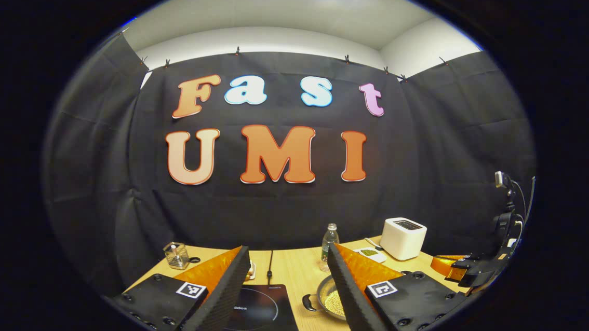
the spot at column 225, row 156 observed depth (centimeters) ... 76.1
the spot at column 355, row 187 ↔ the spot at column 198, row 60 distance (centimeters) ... 133.7
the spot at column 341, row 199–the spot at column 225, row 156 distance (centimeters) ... 63.8
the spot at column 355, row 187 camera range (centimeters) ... 84.4
